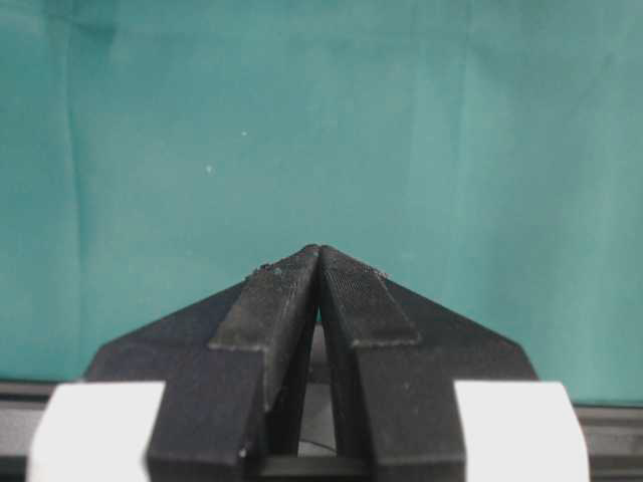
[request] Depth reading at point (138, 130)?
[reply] ~10.2 inches
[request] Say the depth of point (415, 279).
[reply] ~10.8 inches
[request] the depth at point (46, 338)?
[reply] ~10.7 inches
